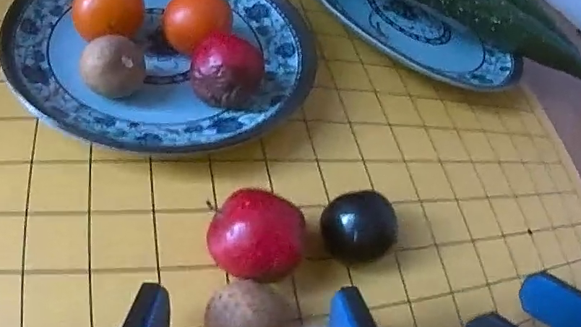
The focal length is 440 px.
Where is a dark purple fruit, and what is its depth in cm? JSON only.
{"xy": [359, 222], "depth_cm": 15.0}
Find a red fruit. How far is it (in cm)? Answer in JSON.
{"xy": [255, 238], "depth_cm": 13.2}
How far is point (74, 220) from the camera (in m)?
0.15
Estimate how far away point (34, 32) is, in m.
0.18
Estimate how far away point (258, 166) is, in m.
0.18
